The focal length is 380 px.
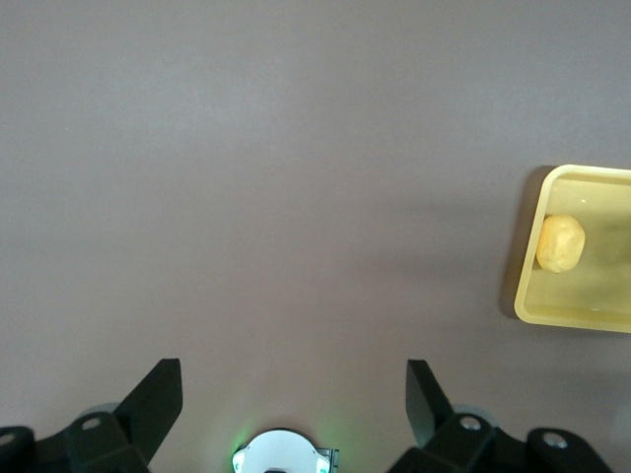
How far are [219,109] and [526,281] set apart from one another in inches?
22.40

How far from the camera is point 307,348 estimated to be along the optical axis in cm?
68.9

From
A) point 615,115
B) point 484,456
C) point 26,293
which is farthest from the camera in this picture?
point 26,293

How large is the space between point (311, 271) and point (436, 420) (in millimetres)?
542

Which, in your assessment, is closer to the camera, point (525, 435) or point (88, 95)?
point (88, 95)

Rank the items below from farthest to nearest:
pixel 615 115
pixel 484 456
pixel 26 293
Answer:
pixel 26 293
pixel 615 115
pixel 484 456

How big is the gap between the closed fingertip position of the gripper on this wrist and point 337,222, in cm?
47.9

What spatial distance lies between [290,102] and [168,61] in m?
0.199

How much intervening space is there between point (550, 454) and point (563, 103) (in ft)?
2.080

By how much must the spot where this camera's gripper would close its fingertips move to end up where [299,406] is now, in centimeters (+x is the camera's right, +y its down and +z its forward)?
(-2.6, 25.1, 55.4)

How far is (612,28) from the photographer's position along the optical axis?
54.9cm

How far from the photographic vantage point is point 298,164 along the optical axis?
61.4 centimetres

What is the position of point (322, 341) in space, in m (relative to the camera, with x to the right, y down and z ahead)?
(0.008, 0.180, 0.684)

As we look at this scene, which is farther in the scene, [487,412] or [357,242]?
[487,412]

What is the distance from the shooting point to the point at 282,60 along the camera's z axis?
0.579 meters

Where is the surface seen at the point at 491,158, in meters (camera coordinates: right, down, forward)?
(0.272, -0.130, 0.599)

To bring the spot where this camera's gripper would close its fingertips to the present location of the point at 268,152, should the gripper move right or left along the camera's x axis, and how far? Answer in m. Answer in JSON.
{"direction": "left", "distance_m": 0.069}

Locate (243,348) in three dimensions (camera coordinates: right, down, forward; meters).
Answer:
(-0.137, 0.196, 0.695)

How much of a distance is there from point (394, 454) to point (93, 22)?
0.908 meters

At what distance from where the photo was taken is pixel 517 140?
1.938 ft

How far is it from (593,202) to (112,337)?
0.863m

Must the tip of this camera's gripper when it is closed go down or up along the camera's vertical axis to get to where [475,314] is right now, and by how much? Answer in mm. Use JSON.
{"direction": "down", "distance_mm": 66}

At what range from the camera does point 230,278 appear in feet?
2.179

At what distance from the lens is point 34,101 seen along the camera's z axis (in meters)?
0.610

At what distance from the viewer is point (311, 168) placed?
0.615 meters

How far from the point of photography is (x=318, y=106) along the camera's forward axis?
1.944 ft
